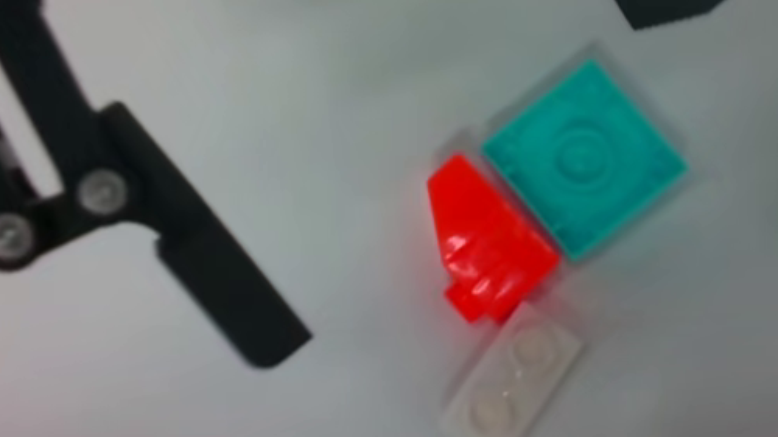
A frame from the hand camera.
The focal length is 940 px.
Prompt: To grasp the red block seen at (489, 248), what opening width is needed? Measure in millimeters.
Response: 20 millimeters.

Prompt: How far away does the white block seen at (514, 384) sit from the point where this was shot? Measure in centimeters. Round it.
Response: 20 centimeters.

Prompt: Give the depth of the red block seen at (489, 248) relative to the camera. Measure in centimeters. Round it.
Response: 20 centimeters.

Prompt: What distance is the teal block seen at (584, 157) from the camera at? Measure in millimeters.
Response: 204 millimeters.

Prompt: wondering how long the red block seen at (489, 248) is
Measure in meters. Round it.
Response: 0.03 meters.

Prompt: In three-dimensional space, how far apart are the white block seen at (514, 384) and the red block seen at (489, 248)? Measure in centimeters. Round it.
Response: 3 centimeters.

